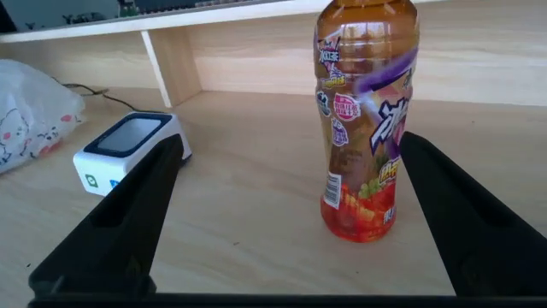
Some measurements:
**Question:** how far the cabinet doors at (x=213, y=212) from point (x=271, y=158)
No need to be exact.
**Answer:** The camera can't see the cabinet doors from here.

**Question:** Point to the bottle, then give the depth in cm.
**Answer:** (x=367, y=128), 18 centimeters

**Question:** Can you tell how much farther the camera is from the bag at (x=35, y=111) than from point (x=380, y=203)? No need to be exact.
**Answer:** Approx. 25 centimeters.

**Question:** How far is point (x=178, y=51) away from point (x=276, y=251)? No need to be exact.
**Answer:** Approx. 49 centimeters.

